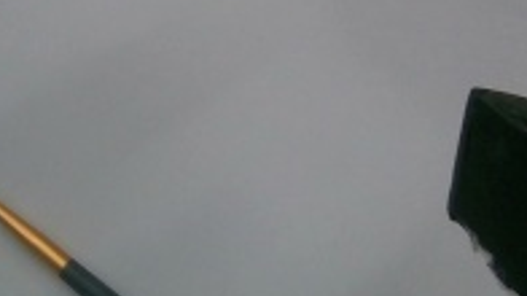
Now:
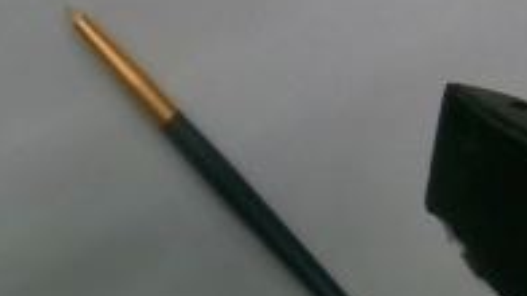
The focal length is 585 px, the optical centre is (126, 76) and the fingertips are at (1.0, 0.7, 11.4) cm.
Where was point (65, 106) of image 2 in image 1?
out of view
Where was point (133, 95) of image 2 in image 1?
[33, 252]
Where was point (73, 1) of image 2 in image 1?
out of view
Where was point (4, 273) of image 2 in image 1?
out of view
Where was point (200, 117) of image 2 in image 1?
[90, 261]
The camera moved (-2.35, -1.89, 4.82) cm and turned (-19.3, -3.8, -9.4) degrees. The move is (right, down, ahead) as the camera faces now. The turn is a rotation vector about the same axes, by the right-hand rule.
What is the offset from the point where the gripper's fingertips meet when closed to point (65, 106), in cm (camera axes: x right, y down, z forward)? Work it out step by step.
In image 1: out of view, so can't triangulate
Depth ≈ 16.0 cm
Right of the camera = (x − centre x) × depth ÷ focal length = (65 − 126) × 16.0 ÷ 585 = -1.7 cm
Down from the camera = (y − centre y) × depth ÷ focal length = (106 − 76) × 16.0 ÷ 585 = 0.8 cm
From the fingertips = (right, down, depth) − fingertips = (-1.7, 0.8, 16.0) − (1.0, 0.7, 11.4) = (-2.7, 0.1, 4.6) cm
Between the fingers? no
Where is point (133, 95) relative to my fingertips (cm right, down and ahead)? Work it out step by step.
In image 1: (33, 252)
Lens distortion: small
With the camera's turn undone = (33, 252) rotated by (19.3, 3.8, 9.4) degrees = (65, 37)
Shift in x = 65 − 133 = -68 px
Pixels from centre = 65 − 126 = -61 px
Depth = (focal length × move right − pixels from centre × move ahead) ÷ shift = (585 × (-2.35) − (-61) × 4.82) ÷ (-68) = (-1374.75 − (-294.02)) ÷ (-68) = -1080.73 ÷ (-68) = 15.9 cm
Right of the camera = (x − centre x) × depth ÷ focal length = (133 − 126) × 15.9 ÷ 585 = 0.2 cm
Down from the camera = (y − centre y) × depth ÷ focal length = (95 − 76) × 15.9 ÷ 585 = 0.5 cm
From the fingertips = (right, down, depth) − fingertips = (0.2, 0.5, 15.9) − (1.0, 0.7, 11.4) = (-0.8, -0.2, 4.5) cm
Between the fingers? no
